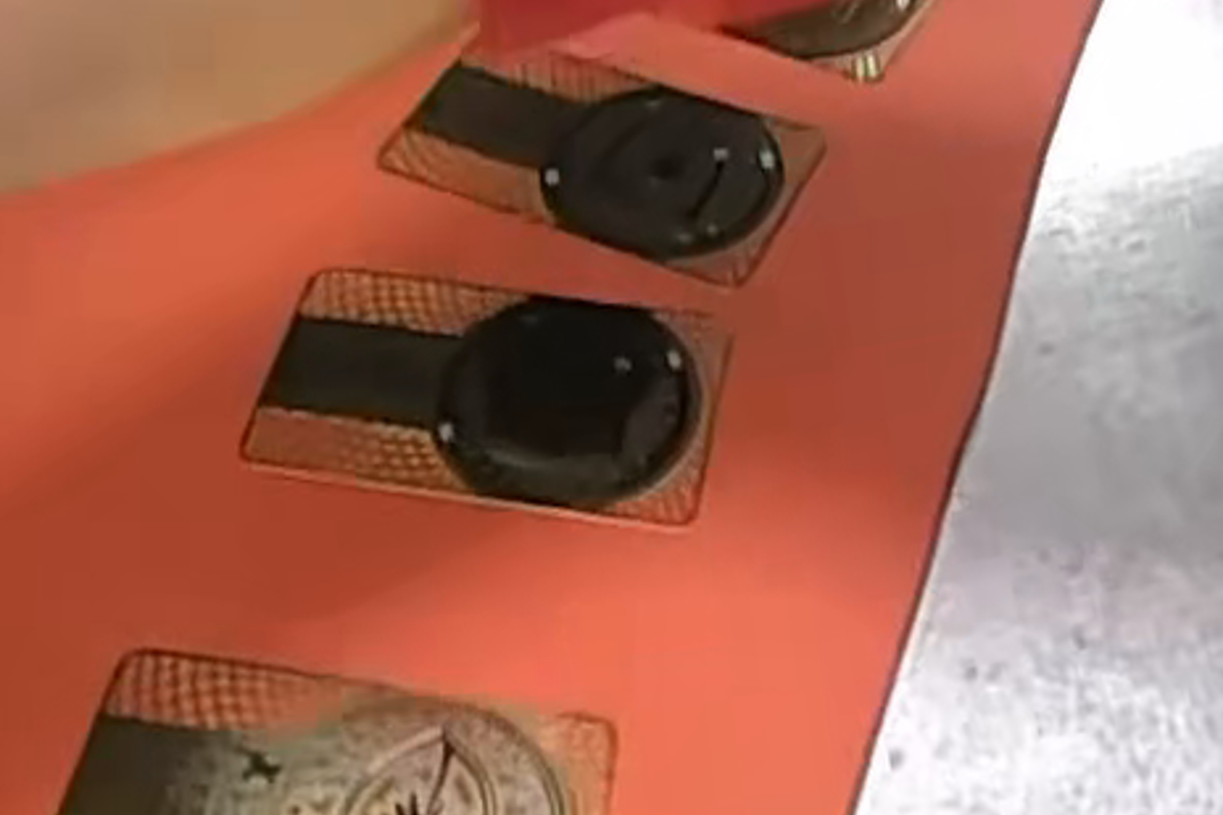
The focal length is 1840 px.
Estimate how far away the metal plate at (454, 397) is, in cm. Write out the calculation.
Edges: (267, 369), (711, 425)
True size ~ 8.5 cm
Size in pixels = sqrt((711 - 267)**2 + (425 - 369)**2) = 448 px
Depth = focal length * true size / size in pixels = 1840 * 8.5 / 448 = 34.9 cm
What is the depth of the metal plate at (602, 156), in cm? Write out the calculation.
Edges: (412, 108), (784, 220)
True size ~ 8.2 cm
Size in pixels = sqrt((784 - 412)**2 + (220 - 108)**2) = 388 px
Depth = focal length * true size / size in pixels = 1840 * 8.2 / 388 = 38.9 cm
